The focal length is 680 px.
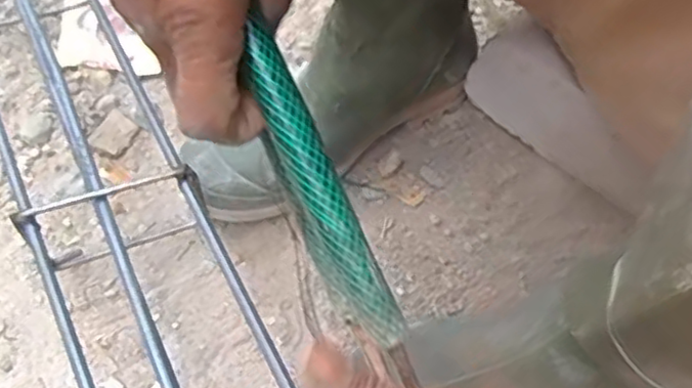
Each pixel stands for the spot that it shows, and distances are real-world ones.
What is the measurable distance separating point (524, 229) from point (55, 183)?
1.216 feet

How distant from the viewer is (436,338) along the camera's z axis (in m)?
0.413

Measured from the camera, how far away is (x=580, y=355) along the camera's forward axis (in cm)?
35.6

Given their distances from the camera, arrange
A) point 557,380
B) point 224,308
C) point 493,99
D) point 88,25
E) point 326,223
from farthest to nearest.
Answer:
point 88,25
point 493,99
point 224,308
point 557,380
point 326,223

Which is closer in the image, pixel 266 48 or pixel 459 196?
pixel 266 48

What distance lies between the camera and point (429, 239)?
1.716 ft

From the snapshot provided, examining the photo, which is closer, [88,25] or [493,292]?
[493,292]

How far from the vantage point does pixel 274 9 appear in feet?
0.945

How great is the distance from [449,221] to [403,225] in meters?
0.036

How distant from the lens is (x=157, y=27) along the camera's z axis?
269 mm

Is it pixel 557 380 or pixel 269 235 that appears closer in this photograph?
pixel 557 380

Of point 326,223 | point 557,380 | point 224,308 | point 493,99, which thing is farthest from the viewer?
point 493,99

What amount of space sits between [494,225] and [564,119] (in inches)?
3.71

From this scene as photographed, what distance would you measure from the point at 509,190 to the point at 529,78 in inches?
3.47

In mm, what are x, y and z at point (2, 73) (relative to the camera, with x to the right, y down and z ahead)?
(-315, -111, 623)

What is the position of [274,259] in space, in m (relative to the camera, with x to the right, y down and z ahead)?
(-0.054, 0.050, 0.515)

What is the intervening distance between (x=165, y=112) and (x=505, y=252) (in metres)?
0.309

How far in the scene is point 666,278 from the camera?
201mm

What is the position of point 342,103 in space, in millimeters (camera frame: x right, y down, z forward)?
(-3, -67, 509)

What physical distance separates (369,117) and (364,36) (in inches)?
2.63

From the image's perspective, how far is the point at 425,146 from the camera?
57.3 cm

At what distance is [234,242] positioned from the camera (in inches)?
20.46

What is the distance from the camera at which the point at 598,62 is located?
391 mm
